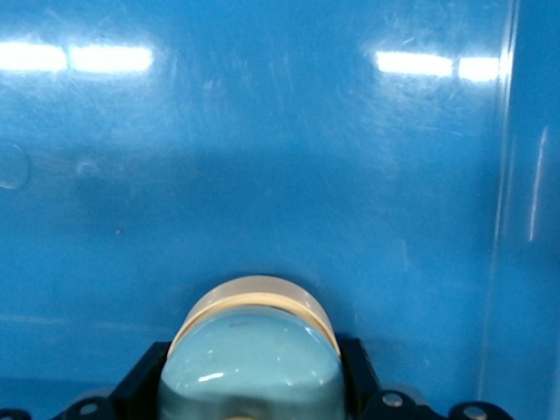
Check whether the tray floor at pixel (259, 132) lies at a greater depth than the light-blue bell at pixel (253, 371).
A) No B) Yes
-> B
What's the z-distance of point (390, 150) from the camera?
A) 5.6 in B) 9.8 in
-> A
Which sits closer to the camera, point (16, 39) or point (365, 412), in this frame?
A) point (16, 39) B) point (365, 412)
-> B
How far away from the viewer does point (444, 309) sit?
A) 11.1 in B) 6.0 in C) 1.7 in D) 3.2 in
-> B
depth of point (165, 119)
A) 5.7 in B) 12.5 in
-> A
Let me know the depth of point (482, 220).
A) 5.7 in B) 9.7 in C) 16.5 in
-> A
